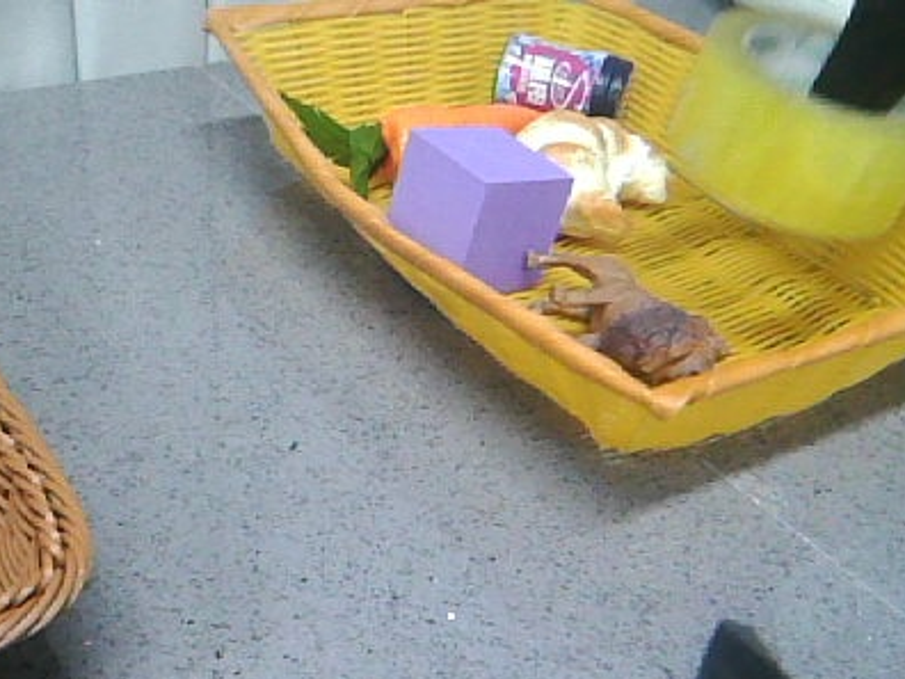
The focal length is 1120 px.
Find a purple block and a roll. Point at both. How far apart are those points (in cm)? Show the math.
Purple block: at (483, 200), depth ≈ 50.9 cm
Roll: at (803, 165), depth ≈ 47.9 cm
Difference across the image ≈ 13.3 cm
Depth difference = 50.9 − 47.9 = 3.0 cm
Distance = √(difference across the image² + depth difference²) = √(13.3² + 3.0²) = 13.6 cm
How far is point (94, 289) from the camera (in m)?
0.547
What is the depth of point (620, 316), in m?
0.493
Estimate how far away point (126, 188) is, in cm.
62.6
